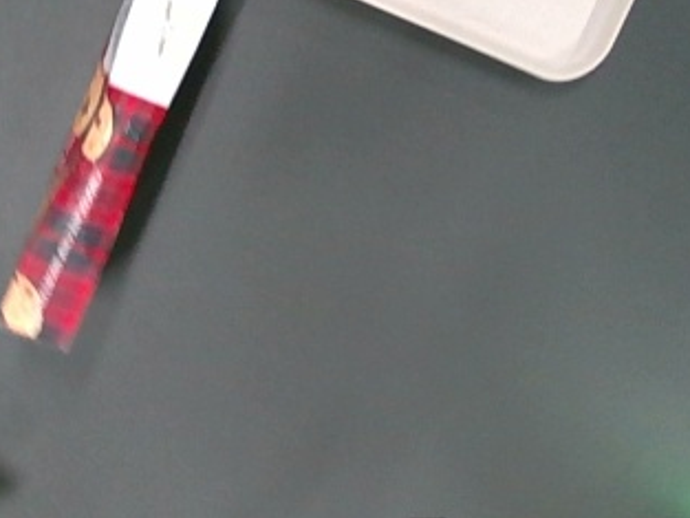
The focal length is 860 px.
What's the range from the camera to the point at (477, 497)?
Around 62.1 centimetres.
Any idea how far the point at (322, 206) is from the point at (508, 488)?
About 24.6 centimetres, straight-line.
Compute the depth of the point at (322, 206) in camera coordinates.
That's 54.1 centimetres.
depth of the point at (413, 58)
The camera is 52.8 centimetres from the point at (413, 58).
